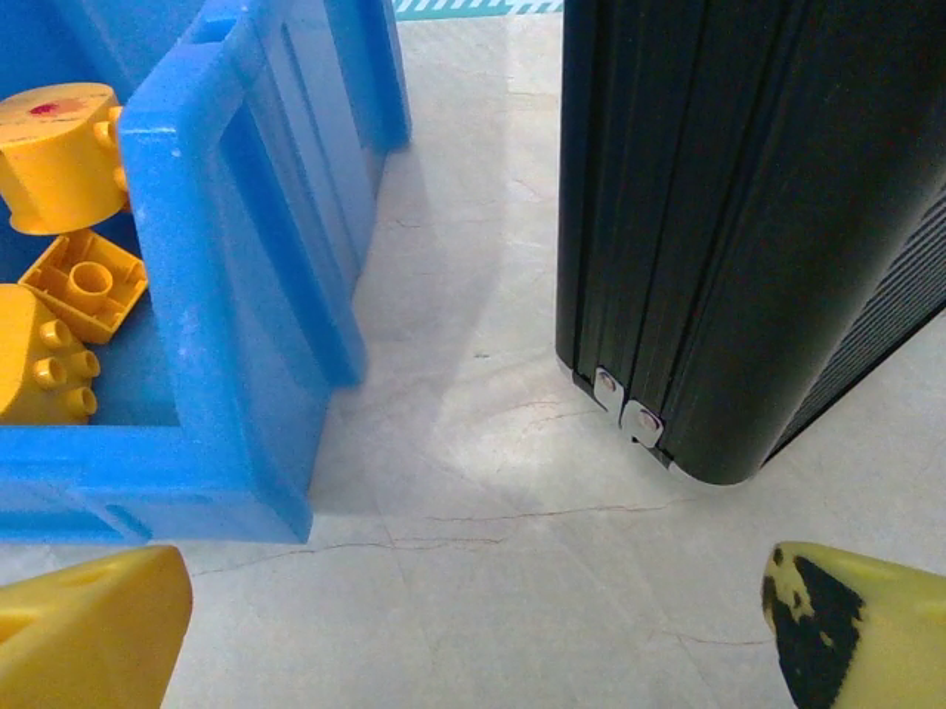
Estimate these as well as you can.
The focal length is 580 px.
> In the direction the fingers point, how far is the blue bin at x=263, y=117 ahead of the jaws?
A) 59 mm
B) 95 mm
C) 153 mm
A
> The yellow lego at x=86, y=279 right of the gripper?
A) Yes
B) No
B
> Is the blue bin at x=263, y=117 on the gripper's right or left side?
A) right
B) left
B
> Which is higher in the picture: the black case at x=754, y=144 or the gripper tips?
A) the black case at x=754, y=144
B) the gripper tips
A
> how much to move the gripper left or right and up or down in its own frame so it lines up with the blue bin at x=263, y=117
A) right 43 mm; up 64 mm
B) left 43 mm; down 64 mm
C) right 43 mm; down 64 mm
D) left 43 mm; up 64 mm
D
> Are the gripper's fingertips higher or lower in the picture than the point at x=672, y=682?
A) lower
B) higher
B
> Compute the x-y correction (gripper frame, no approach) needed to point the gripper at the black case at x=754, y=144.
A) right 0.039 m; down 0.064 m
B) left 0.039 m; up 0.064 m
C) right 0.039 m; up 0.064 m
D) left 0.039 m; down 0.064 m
C
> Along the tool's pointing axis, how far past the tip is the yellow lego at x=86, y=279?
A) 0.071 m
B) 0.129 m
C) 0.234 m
B
